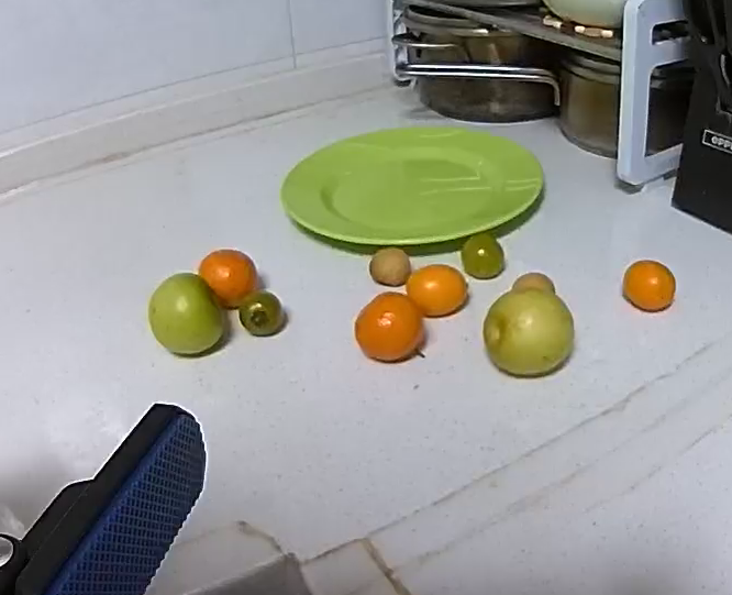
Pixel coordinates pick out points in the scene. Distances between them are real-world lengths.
Q1. What is the distance between pixel column 613, row 283 and pixel column 8, row 316, measured point to point? Reply in plain English.
A1. It's about 0.456 m.

Q2. Seen from the camera, which is farther off, pixel column 8, row 316 or pixel column 73, row 169? Reply in plain English.
A2. Pixel column 73, row 169, I'd say.

Q3. How far from the camera would you say pixel column 552, row 322 is? Reply in plain English.
A3. Its depth is about 0.356 m.

Q4. How do pixel column 191, row 473 and pixel column 613, row 283 compare, which is closer to the camera? Reply in plain English.
A4. It looks like pixel column 191, row 473 is nearer.

Q5. I'm checking: pixel column 322, row 51 further than 0.5 m from the camera? Yes or no?
A5. Yes.

